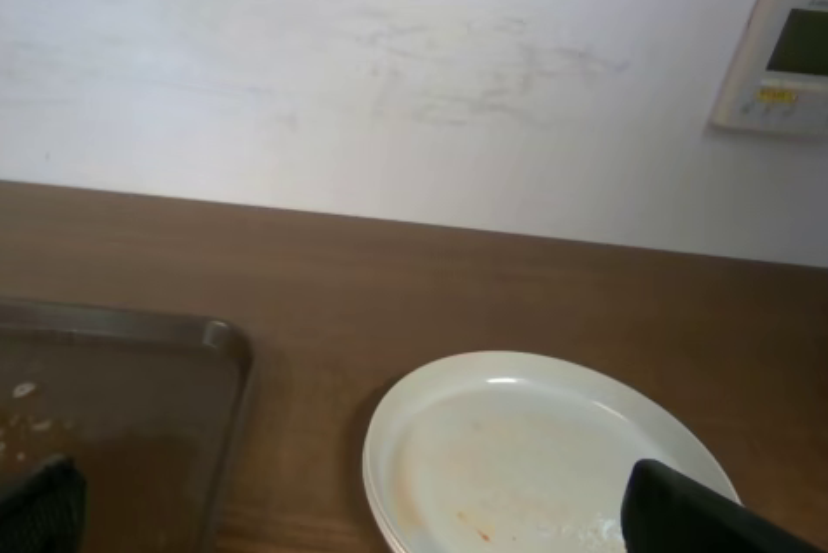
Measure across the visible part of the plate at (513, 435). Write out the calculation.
Physical size: about 19.1 cm
Edges: (363, 473), (724, 473)
Size in pixels = 724 - 363 = 361 px
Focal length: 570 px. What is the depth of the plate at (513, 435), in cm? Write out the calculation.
Depth = focal length * physical size / size in pixels = 570 * 19.1 / 361 = 30.2 cm
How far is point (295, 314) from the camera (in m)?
0.445
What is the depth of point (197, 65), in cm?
55.9
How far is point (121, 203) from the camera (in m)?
0.603
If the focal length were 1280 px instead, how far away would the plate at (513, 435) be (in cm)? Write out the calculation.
Depth = focal length * physical size / size in pixels = 1280 * 19.1 / 361 = 67.7 cm
